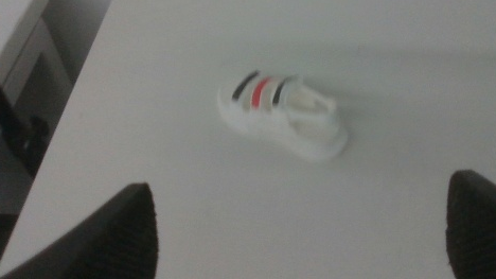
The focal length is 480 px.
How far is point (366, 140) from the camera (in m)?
0.45
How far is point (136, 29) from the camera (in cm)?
54.2
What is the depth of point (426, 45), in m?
0.54
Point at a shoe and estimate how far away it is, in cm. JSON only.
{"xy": [282, 114], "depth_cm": 40.6}
